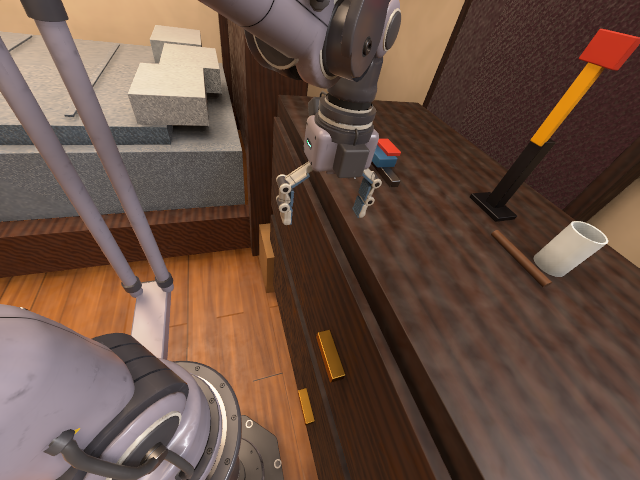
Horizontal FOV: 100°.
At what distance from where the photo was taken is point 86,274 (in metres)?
1.376

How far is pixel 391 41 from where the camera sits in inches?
9.52

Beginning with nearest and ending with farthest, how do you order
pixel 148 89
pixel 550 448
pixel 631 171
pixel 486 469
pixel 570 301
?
pixel 486 469
pixel 550 448
pixel 570 301
pixel 631 171
pixel 148 89

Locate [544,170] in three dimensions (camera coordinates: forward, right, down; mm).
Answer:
(1019, 851, -263)

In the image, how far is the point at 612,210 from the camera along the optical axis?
926 millimetres

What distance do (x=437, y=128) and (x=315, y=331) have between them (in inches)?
31.01

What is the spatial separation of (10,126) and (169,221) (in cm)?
61.1

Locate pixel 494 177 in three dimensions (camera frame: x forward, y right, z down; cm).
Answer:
(74.1, 48.1, -17.2)

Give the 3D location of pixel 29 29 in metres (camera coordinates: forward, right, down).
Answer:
(1.967, -2.126, -1.540)

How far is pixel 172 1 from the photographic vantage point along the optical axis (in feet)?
6.835

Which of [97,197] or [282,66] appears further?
[97,197]

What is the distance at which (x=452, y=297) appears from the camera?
0.427 m

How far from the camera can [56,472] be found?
13.8 cm

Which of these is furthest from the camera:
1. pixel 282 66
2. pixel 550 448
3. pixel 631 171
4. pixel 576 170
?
pixel 576 170

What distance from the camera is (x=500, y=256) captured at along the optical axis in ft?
1.685

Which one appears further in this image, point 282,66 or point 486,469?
point 486,469

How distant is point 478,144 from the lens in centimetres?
126.4

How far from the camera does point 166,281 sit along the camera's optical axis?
1.359ft

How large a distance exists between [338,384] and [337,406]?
6.9 centimetres

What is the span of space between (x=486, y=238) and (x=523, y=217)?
0.528 ft

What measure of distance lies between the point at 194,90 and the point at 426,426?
137.9 cm

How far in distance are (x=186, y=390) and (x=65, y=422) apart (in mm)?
93

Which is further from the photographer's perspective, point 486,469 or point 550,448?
point 550,448
